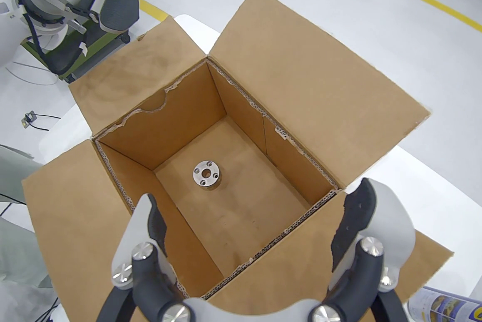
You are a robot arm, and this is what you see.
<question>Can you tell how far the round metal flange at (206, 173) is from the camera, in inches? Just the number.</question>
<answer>16.4</answer>
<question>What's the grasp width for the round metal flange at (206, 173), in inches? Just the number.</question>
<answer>2.4</answer>
